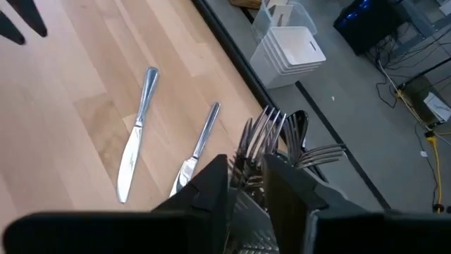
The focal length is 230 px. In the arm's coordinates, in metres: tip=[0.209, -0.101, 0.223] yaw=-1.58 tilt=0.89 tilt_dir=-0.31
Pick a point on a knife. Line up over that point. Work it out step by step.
Knife: pixel (132, 147)
Where the gripper would land: (171, 215)
Gap right in the image ≈ -0.065 m
Gap up in the image ≈ 0.086 m
Image right, in the arm's axes = (cos(yaw), sin(yaw)) = (cos(-1.58), sin(-1.58)) = (-0.009, -1.000)
Image up, in the arm's axes = (-sin(yaw), cos(yaw)) = (1.000, -0.009)
Move = gap right * image right + gap up * image up = -0.065 * (-0.009, -1.000) + 0.086 * (1.000, -0.009) = (0.087, 0.064) m
New position = tip + move = (0.209, -0.101) + (0.087, 0.064) = (0.296, -0.037) m
Distance to move = sqrt(0.087^2 + 0.064^2) = 0.108 m
Already lined up (within 0.02 m)? 0.108 >= 0.02, so no
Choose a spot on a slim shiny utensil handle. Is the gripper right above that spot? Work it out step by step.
Slim shiny utensil handle: pixel (215, 109)
Where the gripper would land: (171, 215)
Gap right in the image ≈ 0.056 m
Gap up in the image ≈ 0.177 m
Image right, in the arm's axes = (cos(yaw), sin(yaw)) = (cos(-1.58), sin(-1.58)) = (-0.009, -1.000)
Image up, in the arm's axes = (-sin(yaw), cos(yaw)) = (1.000, -0.009)
Move = gap right * image right + gap up * image up = 0.056 * (-0.009, -1.000) + 0.177 * (1.000, -0.009) = (0.176, -0.058) m
New position = tip + move = (0.209, -0.101) + (0.176, -0.058) = (0.385, -0.159) m
Distance to move = sqrt(0.176^2 + (-0.058)^2) = 0.185 m
Lined up (within 0.02 m)? 0.185 >= 0.02, so no
